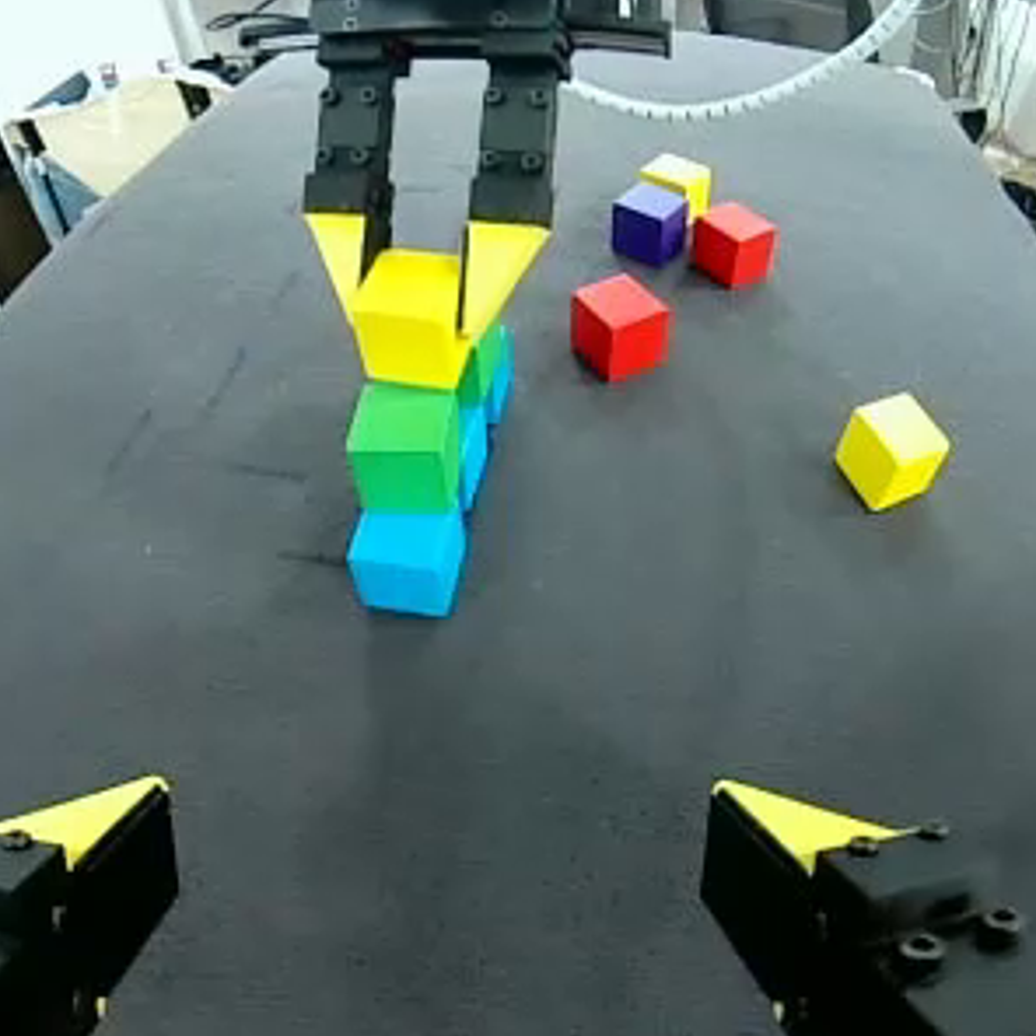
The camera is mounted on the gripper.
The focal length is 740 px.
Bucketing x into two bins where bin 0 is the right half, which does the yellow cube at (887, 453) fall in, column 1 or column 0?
column 0
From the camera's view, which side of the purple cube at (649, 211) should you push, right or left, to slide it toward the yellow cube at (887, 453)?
left
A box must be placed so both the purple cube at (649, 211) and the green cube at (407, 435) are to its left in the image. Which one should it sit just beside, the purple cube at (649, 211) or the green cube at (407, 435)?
the purple cube
